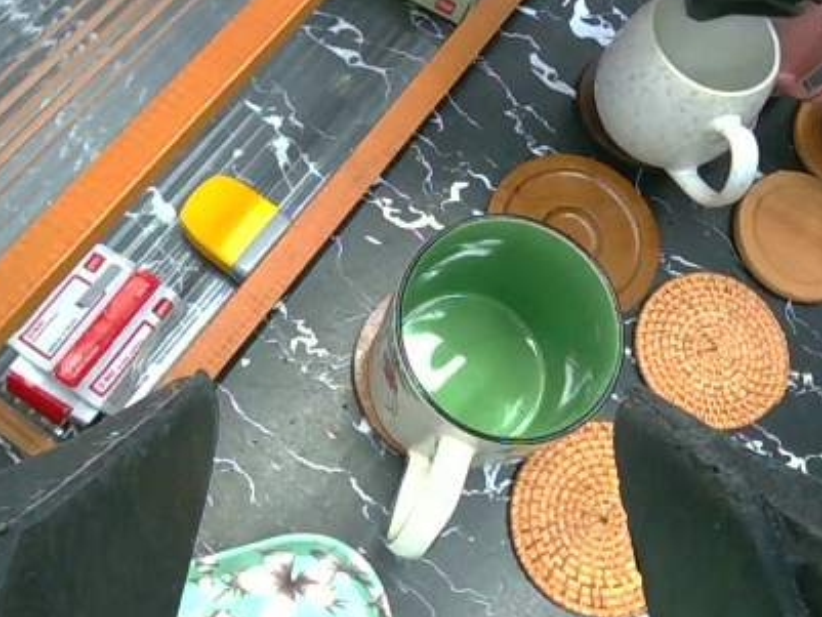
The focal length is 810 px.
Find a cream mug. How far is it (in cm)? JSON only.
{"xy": [681, 78], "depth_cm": 42.8}
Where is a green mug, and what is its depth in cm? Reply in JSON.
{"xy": [511, 339], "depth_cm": 44.3}
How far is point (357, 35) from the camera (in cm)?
51.2
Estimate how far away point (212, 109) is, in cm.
31.1
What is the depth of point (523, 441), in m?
0.328
